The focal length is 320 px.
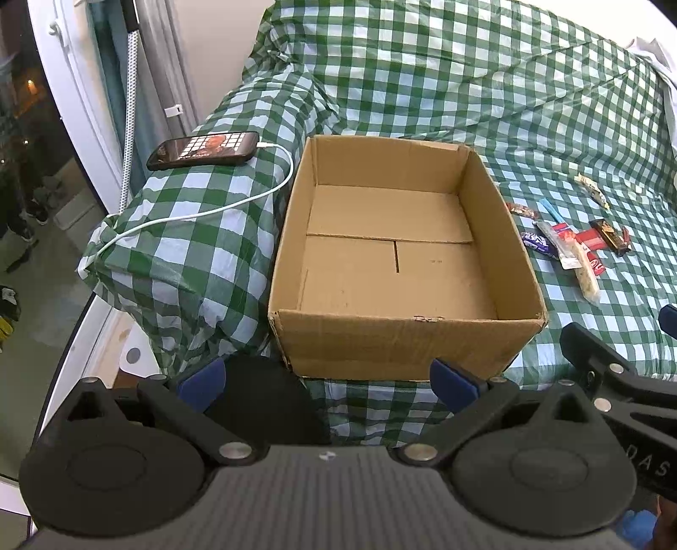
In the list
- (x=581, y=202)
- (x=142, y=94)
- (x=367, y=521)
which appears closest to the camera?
(x=367, y=521)

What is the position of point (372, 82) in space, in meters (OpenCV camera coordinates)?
(0.104, -0.482, 0.643)

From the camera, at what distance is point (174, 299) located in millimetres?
289

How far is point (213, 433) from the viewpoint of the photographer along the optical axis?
0.064 meters

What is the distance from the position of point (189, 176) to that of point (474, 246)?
42.2 cm

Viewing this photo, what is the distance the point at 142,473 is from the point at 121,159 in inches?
45.59

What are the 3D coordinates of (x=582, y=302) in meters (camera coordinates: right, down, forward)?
(0.424, 0.033, 0.402)

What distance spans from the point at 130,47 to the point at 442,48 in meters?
0.735

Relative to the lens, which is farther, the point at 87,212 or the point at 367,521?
the point at 87,212

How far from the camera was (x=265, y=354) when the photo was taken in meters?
0.392

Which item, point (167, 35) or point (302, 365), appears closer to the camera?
point (302, 365)

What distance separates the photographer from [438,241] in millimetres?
461

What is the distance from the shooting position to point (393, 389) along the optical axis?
1.219 feet

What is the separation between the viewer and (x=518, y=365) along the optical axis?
357 millimetres

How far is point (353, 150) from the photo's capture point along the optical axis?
49.4 cm

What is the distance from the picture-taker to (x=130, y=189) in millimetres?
783

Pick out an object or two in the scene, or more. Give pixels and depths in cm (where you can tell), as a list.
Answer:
- white charging cable (197, 215)
- empty open cardboard box (406, 347): 30.4 cm
- glass door (25, 169)
- phone (205, 150): 37.9 cm

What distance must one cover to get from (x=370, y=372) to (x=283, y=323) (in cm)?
13.5
